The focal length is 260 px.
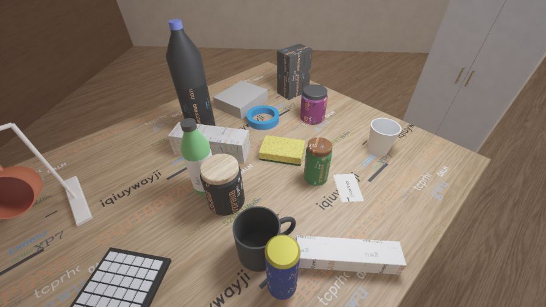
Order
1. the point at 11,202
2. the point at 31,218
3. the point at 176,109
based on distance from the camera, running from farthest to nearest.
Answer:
the point at 176,109 > the point at 31,218 > the point at 11,202

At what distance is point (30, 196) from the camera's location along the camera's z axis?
1.836 feet

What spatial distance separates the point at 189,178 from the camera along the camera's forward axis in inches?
26.22

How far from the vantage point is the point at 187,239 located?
0.541 metres

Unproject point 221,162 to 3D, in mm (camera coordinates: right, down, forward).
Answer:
(-106, 18, 536)

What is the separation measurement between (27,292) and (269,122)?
644 mm

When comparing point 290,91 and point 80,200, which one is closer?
point 80,200

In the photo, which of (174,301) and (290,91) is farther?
(290,91)

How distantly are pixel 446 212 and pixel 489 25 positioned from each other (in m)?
1.549

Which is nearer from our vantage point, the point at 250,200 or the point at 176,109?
the point at 250,200

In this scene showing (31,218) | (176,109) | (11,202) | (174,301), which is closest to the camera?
(174,301)

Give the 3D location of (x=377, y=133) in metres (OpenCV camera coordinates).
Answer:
(0.266, -0.050, 0.659)

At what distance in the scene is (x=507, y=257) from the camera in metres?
1.436

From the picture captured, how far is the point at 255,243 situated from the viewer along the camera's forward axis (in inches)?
20.74

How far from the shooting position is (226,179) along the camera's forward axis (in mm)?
506

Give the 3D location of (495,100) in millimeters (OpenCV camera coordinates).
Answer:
(1412, -334, 1644)

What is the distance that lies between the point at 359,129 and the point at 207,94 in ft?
1.540

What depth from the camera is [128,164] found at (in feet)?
2.320

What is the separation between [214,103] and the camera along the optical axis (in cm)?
88.8

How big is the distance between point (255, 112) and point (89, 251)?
566 millimetres

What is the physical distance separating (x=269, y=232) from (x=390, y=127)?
0.434 m

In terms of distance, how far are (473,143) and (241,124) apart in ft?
6.072

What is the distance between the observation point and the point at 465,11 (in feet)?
5.129
